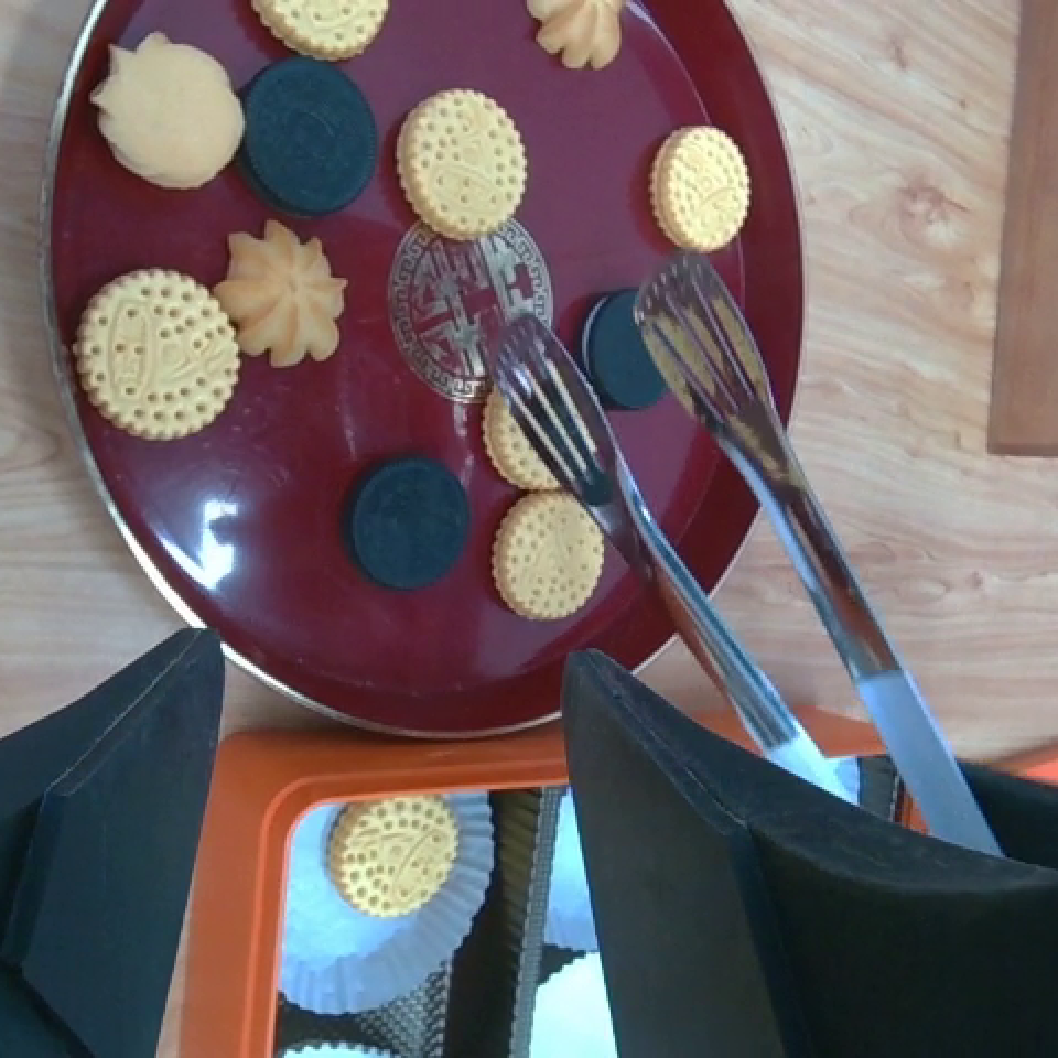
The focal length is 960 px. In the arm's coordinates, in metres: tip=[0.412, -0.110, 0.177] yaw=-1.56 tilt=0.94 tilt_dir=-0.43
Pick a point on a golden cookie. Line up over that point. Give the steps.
Golden cookie: pixel (157, 342)
Spot straight below the gripper: (125, 571)
Gap right in the picture ≈ 0.005 m
Gap up in the picture ≈ 0.068 m
Picture right, in the arm's axes = (cos(yaw), sin(yaw)) = (cos(-1.56), sin(-1.56)) = (0.011, -1.000)
Picture up, in the arm's axes = (-sin(yaw), cos(yaw)) = (1.000, 0.011)
Move = gap right · picture right + gap up · picture up = 0.005 · (0.011, -1.000) + 0.068 · (1.000, 0.011) = (0.068, -0.004) m
Goal = tip + move = (0.412, -0.110) + (0.068, -0.004) = (0.480, -0.114) m
Distance to move = √(0.068² + (-0.004)²) = 0.068 m
Lined up already (within 0.02 m)? 0.068 ≥ 0.02, so no
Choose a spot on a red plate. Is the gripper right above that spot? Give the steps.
Red plate: pixel (424, 662)
Spot straight below the gripper: (125, 571)
Gap right in the picture ≈ 0.107 m
Gap up in the picture ≈ -0.036 m
Picture right, in the arm's axes = (cos(yaw), sin(yaw)) = (cos(-1.56), sin(-1.56)) = (0.011, -1.000)
Picture up, in the arm's axes = (-sin(yaw), cos(yaw)) = (1.000, 0.011)
Move = gap right · picture right + gap up · picture up = 0.107 · (0.011, -1.000) + (-0.036) · (1.000, 0.011) = (-0.035, -0.107) m
Goal = tip + move = (0.412, -0.110) + (-0.035, -0.107) = (0.377, -0.217) m
Distance to move = √((-0.035)² + (-0.107)²) = 0.113 m
Lined up (within 0.02 m)? 0.113 ≥ 0.02, so no
